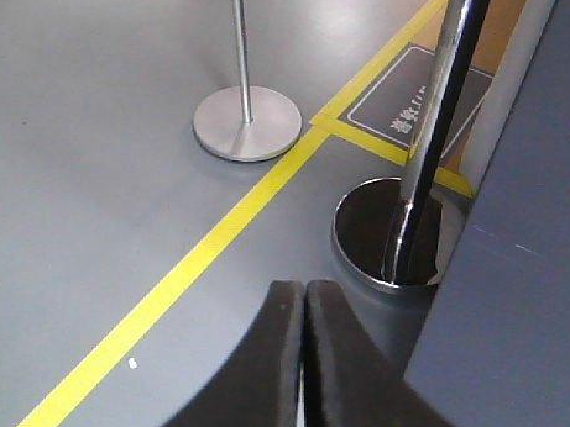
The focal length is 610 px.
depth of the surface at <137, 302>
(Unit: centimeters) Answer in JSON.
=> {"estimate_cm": 121.9}
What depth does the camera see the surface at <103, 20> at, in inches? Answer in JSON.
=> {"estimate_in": 74.2}
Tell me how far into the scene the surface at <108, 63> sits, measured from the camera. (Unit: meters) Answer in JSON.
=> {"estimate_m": 1.736}
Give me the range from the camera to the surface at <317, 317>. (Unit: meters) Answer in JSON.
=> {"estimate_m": 0.106}
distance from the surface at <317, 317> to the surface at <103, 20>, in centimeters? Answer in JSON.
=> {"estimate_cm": 196.6}
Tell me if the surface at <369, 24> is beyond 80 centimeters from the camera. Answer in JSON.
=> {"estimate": true}
